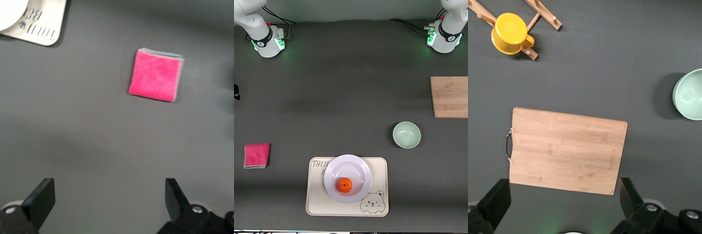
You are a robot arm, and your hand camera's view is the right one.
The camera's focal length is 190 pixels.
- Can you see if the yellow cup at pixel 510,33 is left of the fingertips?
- Yes
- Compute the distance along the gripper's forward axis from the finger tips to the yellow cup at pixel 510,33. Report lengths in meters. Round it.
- 0.26 meters along the approach axis.
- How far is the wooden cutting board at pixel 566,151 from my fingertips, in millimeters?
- roughly 398 millimeters
